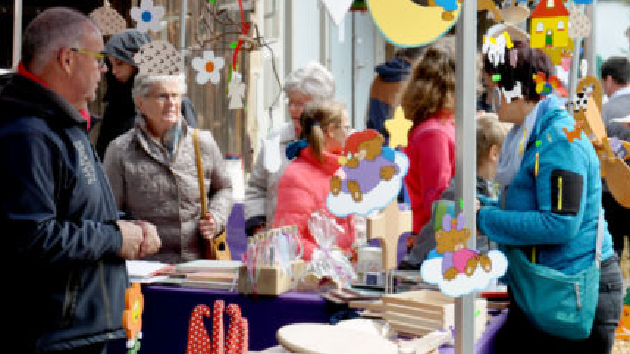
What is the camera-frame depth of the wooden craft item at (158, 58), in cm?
414.5
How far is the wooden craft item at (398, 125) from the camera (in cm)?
287.7
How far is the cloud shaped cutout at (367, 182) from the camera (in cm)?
271.5
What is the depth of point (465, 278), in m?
2.695
